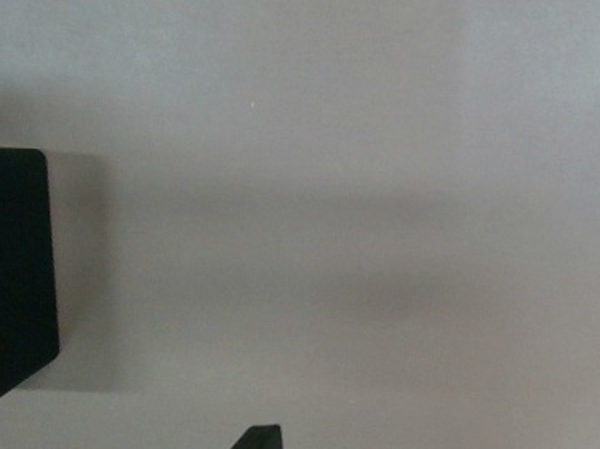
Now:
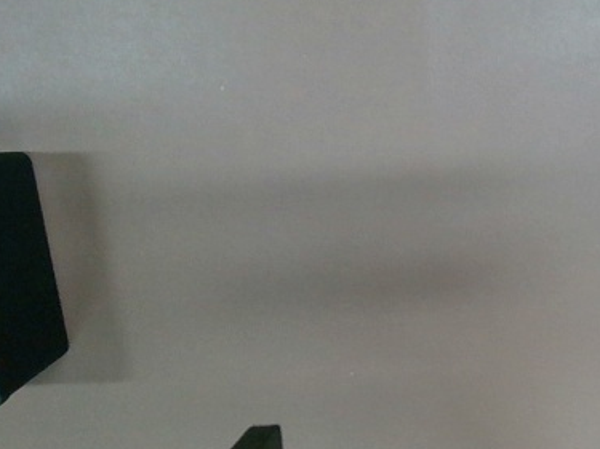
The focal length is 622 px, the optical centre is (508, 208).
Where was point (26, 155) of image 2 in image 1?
[41, 153]
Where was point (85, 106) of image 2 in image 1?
[109, 109]
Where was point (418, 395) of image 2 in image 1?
[416, 427]
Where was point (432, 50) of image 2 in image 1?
[466, 87]
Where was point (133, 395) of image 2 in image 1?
[121, 406]
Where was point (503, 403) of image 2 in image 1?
[501, 441]
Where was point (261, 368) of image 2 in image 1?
[259, 388]
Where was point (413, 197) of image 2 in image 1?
[432, 228]
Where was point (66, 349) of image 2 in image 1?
[57, 353]
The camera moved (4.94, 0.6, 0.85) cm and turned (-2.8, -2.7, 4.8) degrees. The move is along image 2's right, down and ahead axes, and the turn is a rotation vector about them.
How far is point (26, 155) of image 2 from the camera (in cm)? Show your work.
Match in image 1: (41, 153)
Lens distortion: too large to triangulate
Depth by eye ≈ 62.7 cm
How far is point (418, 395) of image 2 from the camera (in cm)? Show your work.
Match in image 1: (416, 427)
Lens distortion: small
Corrected for the turn = (416, 427) rotated by (2.8, 2.7, -4.8) degrees = (464, 398)
Disparity in x = 464 − 418 = 46 px
Pixels from centre = 464 − 508 = -44 px
Depth = (focal length × move right − pixels from centre × move ahead) / disparity = (622 × 4.94 − (-44) × 0.85) / 46 = (3072.68 − (-37.4)) / 46 = 3110.08 / 46 = 67.6 cm
